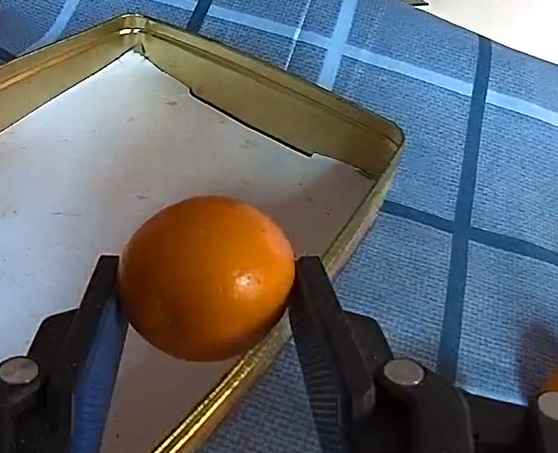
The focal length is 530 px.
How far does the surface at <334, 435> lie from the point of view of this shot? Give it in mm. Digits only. 84
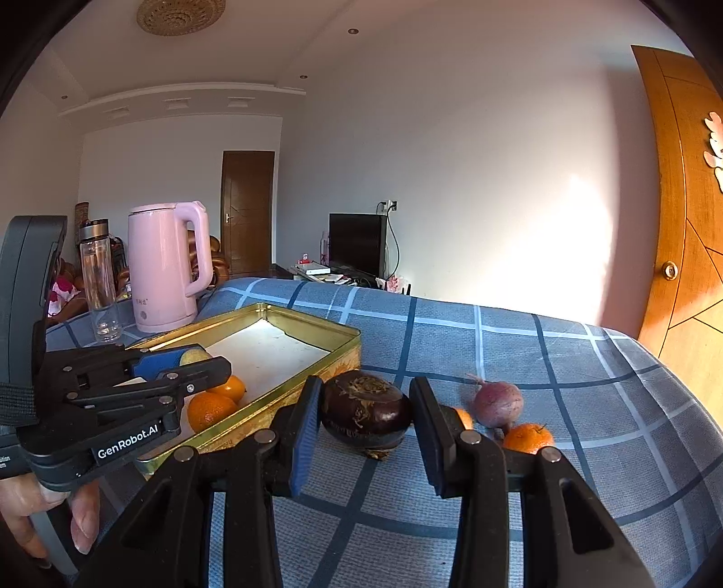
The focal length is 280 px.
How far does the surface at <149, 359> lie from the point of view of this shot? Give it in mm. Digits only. 137
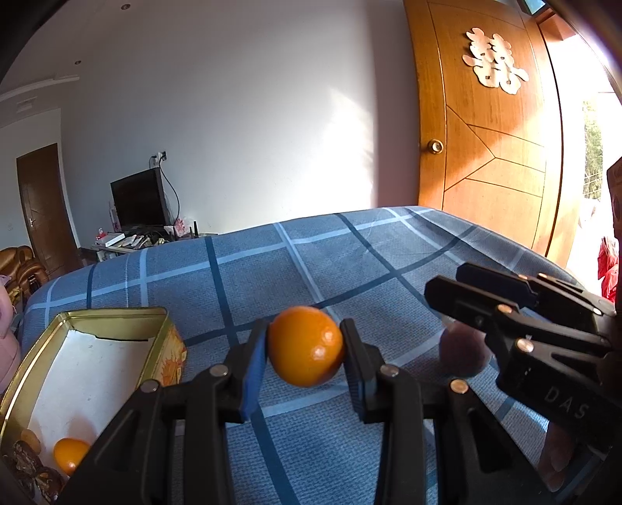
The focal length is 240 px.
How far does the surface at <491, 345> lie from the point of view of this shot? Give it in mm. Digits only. 68
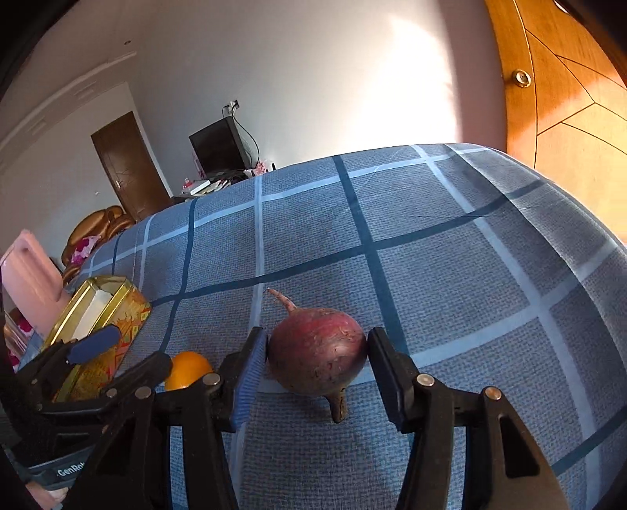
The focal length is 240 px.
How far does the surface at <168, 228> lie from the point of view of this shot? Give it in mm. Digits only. 304
